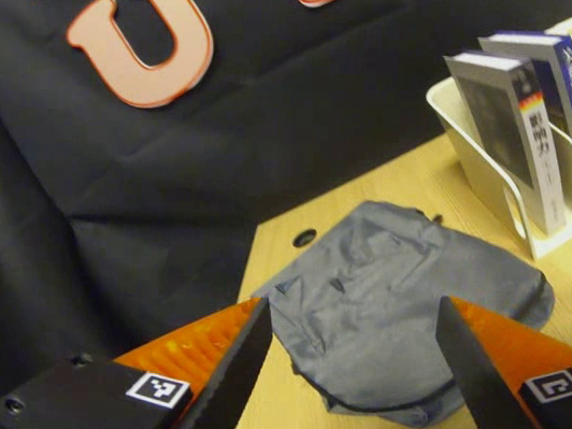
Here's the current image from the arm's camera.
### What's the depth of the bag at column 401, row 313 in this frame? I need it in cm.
37.7 cm

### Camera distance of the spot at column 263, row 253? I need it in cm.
76.1 cm

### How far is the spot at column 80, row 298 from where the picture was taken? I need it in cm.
75.5 cm

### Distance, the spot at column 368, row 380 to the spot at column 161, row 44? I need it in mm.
683 mm

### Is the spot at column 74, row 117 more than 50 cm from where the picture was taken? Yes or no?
yes

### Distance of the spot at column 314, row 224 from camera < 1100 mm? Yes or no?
yes

